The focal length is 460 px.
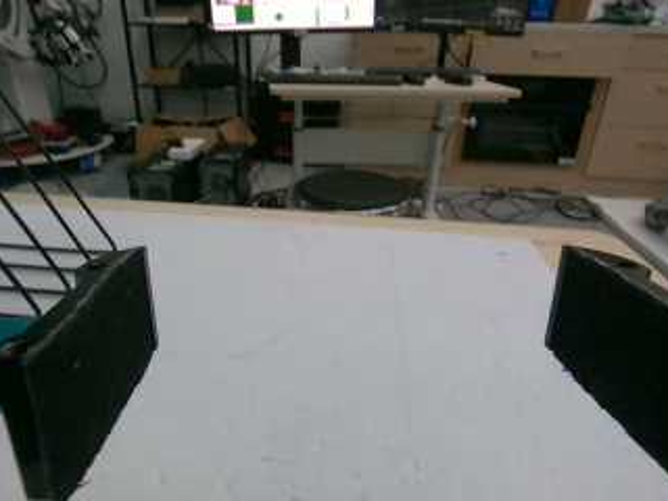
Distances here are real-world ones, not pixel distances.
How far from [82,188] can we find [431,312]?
2597 millimetres

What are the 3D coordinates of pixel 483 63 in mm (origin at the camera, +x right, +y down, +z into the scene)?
(740, -935, 2313)

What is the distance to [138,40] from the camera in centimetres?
300.3

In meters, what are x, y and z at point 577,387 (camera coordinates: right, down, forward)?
(0.129, 0.073, 0.251)

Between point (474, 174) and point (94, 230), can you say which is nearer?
point (94, 230)

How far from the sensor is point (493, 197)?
2.512 metres

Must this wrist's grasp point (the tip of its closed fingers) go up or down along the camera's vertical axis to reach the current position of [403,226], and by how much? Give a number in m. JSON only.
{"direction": "up", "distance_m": 0.030}

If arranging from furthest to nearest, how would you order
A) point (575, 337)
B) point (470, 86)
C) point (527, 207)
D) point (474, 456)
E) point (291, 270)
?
point (527, 207) → point (470, 86) → point (291, 270) → point (474, 456) → point (575, 337)

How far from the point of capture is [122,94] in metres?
3.091

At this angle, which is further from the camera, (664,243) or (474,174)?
(474,174)

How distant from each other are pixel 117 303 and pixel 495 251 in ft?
1.197

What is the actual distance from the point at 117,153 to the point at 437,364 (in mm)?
3320

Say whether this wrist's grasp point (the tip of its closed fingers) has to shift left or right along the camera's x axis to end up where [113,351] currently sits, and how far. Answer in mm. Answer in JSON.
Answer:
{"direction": "left", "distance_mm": 39}

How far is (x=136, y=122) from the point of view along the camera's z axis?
308.0 cm

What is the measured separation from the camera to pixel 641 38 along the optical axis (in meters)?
2.243

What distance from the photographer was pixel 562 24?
7.340ft

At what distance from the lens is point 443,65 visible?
1875mm

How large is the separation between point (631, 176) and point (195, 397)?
2.886 m

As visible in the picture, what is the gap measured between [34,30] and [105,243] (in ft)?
9.537

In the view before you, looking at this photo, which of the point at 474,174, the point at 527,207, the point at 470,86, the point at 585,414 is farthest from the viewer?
the point at 474,174

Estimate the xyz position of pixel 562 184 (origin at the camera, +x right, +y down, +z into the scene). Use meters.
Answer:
(1.264, -0.366, 2.606)

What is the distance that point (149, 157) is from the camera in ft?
5.457

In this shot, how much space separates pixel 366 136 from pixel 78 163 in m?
1.892

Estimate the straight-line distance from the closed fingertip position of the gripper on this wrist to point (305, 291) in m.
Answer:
0.214

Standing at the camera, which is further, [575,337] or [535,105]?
[535,105]

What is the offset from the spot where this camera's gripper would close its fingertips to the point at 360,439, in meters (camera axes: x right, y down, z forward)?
(0.011, 0.081, 0.097)

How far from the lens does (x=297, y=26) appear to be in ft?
5.317
